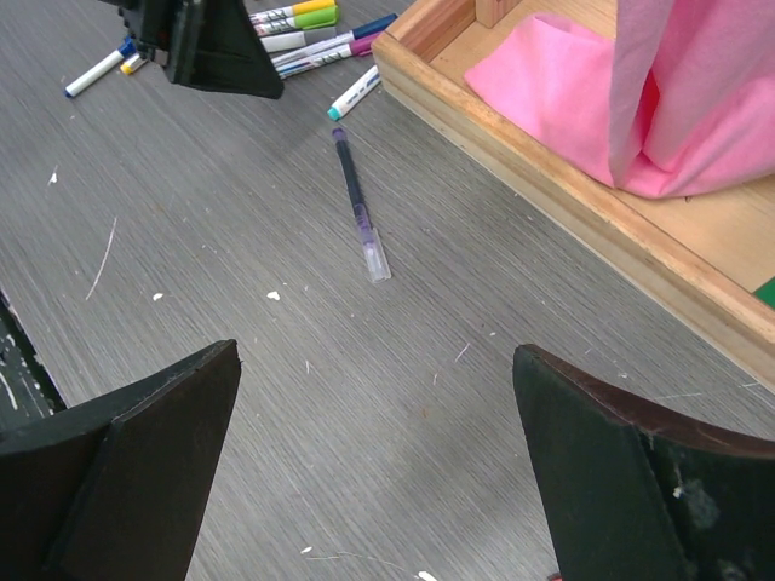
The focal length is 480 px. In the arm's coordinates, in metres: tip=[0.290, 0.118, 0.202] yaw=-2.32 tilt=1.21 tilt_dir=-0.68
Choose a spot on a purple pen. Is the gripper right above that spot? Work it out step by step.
Purple pen: pixel (369, 239)
Spot straight below the gripper: (427, 409)
Error right in the image ≈ -0.039 m
Error up in the image ≈ 0.127 m
Image right, in the arm's axes = (cos(yaw), sin(yaw)) = (cos(-2.32), sin(-2.32)) = (-0.681, -0.732)
Image up, in the arm's axes = (-sin(yaw), cos(yaw)) = (0.732, -0.681)
Move = error right · image right + error up · image up = -0.039 · (-0.681, -0.732) + 0.127 · (0.732, -0.681) = (0.120, -0.058) m
Target = tip + move = (0.290, 0.118) + (0.120, -0.058) = (0.410, 0.060) m
Length of the move = √(0.120² + (-0.058)²) = 0.133 m
Lined up (within 0.02 m)? 0.133 ≥ 0.02, so no
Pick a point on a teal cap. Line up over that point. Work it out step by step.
Teal cap: pixel (305, 23)
Spot straight below the gripper: (427, 409)
Error right in the image ≈ -0.101 m
Error up in the image ≈ 0.352 m
Image right, in the arm's axes = (cos(yaw), sin(yaw)) = (cos(-2.32), sin(-2.32)) = (-0.681, -0.732)
Image up, in the arm's axes = (-sin(yaw), cos(yaw)) = (0.732, -0.681)
Move = error right · image right + error up · image up = -0.101 · (-0.681, -0.732) + 0.352 · (0.732, -0.681) = (0.326, -0.166) m
Target = tip + move = (0.290, 0.118) + (0.326, -0.166) = (0.616, -0.048) m
Length of the move = √(0.326² + (-0.166)²) = 0.366 m
Lined up before moving (within 0.02 m)? 0.366 ≥ 0.02, so no
